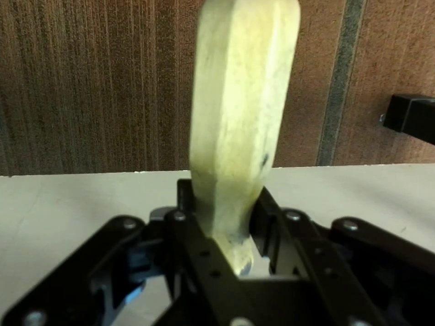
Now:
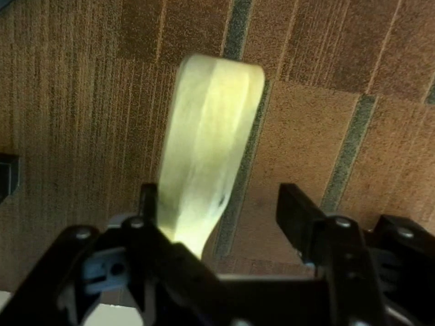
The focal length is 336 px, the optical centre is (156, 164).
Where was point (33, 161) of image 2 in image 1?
[10, 98]
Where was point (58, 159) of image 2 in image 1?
[38, 90]
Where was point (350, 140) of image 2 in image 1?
[350, 14]
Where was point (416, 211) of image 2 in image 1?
[427, 84]
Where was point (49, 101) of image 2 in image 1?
[14, 21]
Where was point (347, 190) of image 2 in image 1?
[354, 74]
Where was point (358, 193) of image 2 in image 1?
[366, 75]
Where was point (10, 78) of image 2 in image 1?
out of view
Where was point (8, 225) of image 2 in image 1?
out of view
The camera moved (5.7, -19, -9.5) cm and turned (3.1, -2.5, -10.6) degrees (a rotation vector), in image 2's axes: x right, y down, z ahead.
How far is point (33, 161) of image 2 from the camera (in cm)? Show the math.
Match in image 1: (10, 98)
Lens distortion: small
Without the rotation = (10, 98) rotated by (-3.1, 2.5, 10.6) degrees = (41, 94)
Parallax in y = 94 − 161 = -67 px
Pixels from centre = 94 − 164 = -70 px
Depth = (focal length × move down − pixels from centre × move ahead) / parallax = (336 × (-19) − (-70) × (-9.5)) / (-67) = (-6384 − 665) / (-67) = -7049 / (-67) = 105.2 cm
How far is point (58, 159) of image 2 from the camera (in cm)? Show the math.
Match in image 1: (38, 90)
Lens distortion: small
Without the rotation = (38, 90) rotated by (-3.1, 2.5, 10.6) degrees = (69, 91)
Parallax in y = 91 − 159 = -68 px
Pixels from centre = 91 − 164 = -73 px
Depth = (focal length × move down − pixels from centre × move ahead) / parallax = (336 × (-19) − (-73) × (-9.5)) / (-68) = (-6384 − 693.5) / (-68) = -7077.5 / (-68) = 104.1 cm
